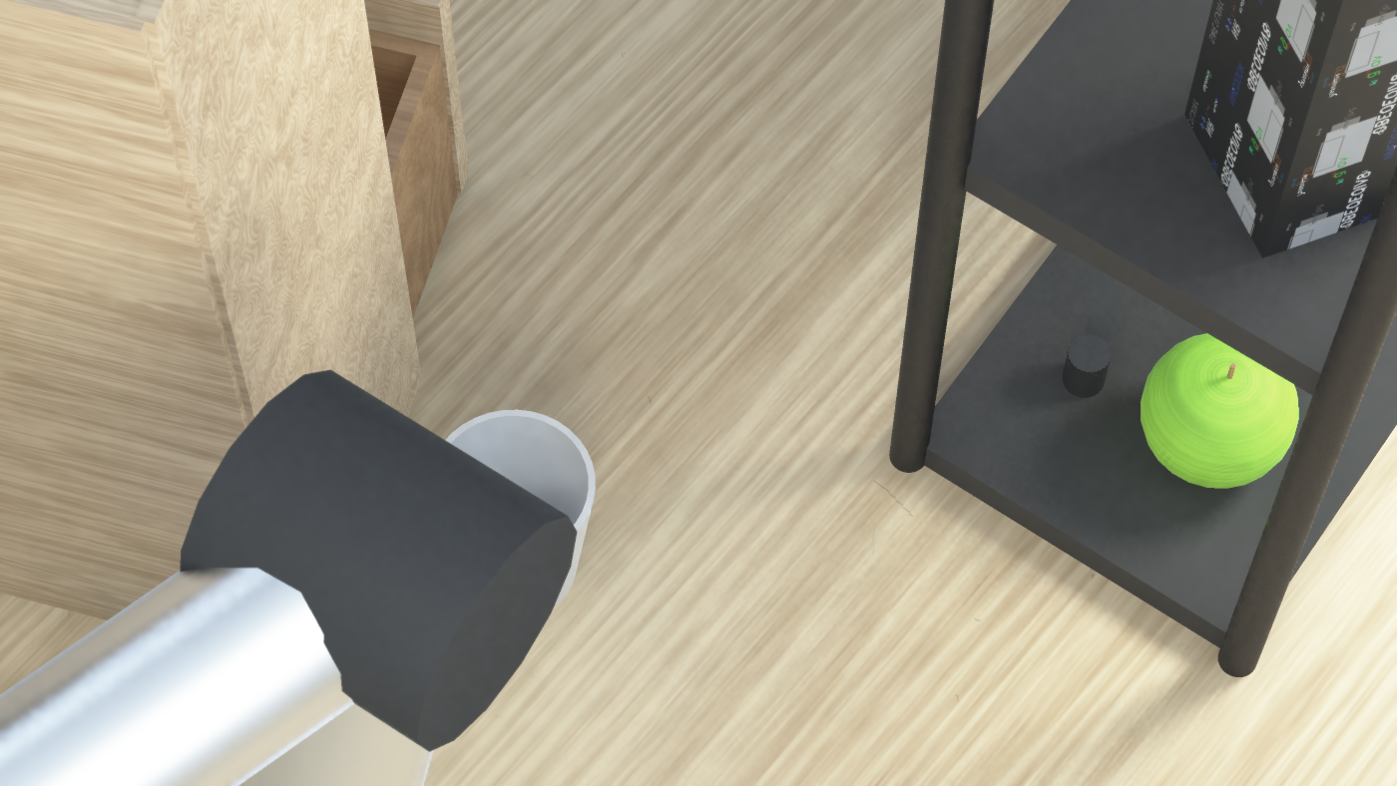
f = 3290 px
Measured point to point, the cap seen at (1086, 366) and the surface at (327, 71) are 42 centimeters apart.
Seen from the camera, the cap seen at (1086, 366) lies at a depth of 148 centimeters.
The estimated depth of the surface at (704, 762) from the camera is 144 centimeters.
From the surface at (1239, 611) to the surface at (704, 762) it is 24 centimeters.
Comparing the surface at (662, 41) and the surface at (19, 337), the smaller distance from the camera belongs to the surface at (19, 337).
Checking the surface at (1019, 384) against the surface at (327, 71), the farther from the camera turns out to be the surface at (1019, 384).
Of the surface at (417, 703) and the surface at (1239, 611), the more distant from the viewpoint is the surface at (1239, 611).
